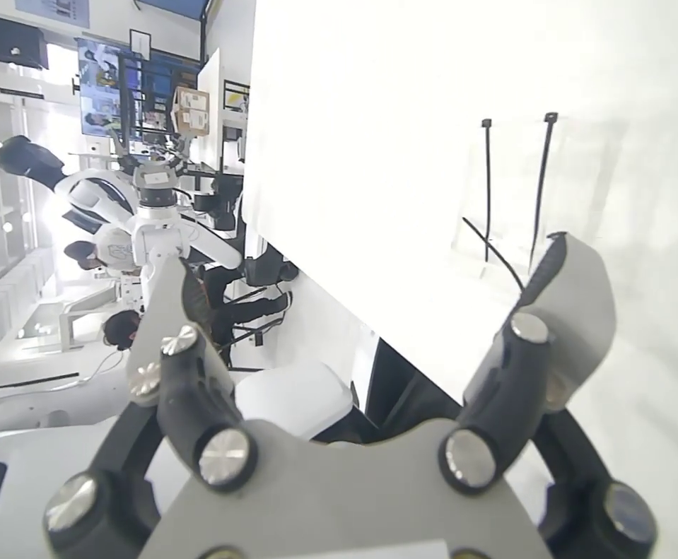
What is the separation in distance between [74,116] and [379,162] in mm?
6126

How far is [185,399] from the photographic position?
0.076 meters

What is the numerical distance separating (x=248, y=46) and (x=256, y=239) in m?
2.267

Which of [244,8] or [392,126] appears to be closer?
[392,126]

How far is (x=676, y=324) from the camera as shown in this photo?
14.2cm

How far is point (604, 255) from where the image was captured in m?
0.163

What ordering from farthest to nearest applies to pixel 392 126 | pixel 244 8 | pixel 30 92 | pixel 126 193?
pixel 30 92
pixel 244 8
pixel 126 193
pixel 392 126

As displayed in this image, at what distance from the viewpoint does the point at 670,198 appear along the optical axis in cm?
13.7

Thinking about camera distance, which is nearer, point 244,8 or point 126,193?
point 126,193

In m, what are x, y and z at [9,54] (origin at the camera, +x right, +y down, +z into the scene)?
(-4.016, -2.789, 3.774)

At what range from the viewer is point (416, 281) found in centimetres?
29.3

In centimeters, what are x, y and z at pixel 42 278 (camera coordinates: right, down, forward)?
(-454.6, -9.3, 522.9)

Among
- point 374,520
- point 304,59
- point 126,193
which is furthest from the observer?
point 126,193

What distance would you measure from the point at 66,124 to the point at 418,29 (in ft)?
20.390

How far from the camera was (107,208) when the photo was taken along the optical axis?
5.233 ft

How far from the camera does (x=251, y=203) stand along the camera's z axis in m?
0.773

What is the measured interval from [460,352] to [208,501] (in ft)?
0.753

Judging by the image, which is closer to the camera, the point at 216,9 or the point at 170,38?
the point at 216,9

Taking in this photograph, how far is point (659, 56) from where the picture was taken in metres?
0.130

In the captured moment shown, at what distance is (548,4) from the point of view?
0.549ft

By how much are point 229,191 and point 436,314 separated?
283.3cm

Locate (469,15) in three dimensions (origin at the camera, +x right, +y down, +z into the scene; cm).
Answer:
(10.4, -20.7, 21.5)
